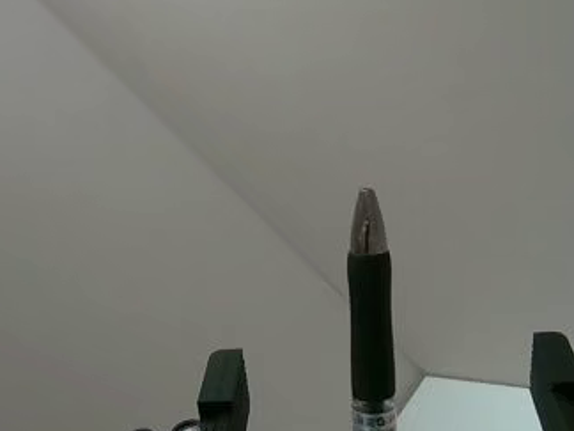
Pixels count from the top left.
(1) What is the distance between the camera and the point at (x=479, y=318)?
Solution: 65.2 centimetres
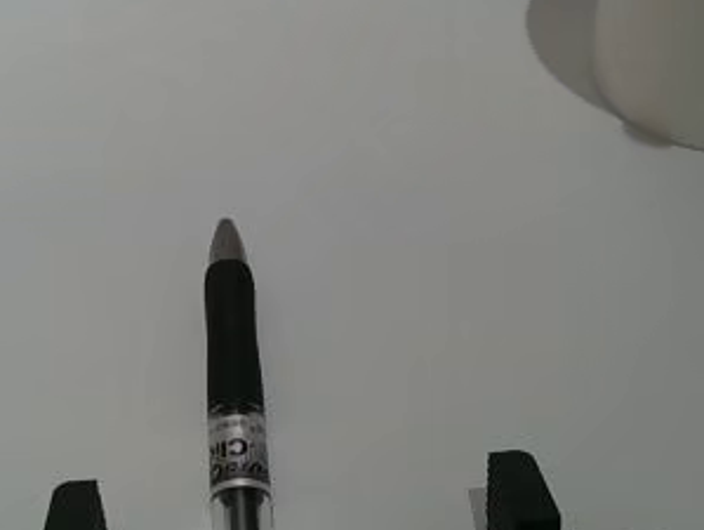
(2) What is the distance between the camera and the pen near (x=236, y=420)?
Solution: 17.9 centimetres
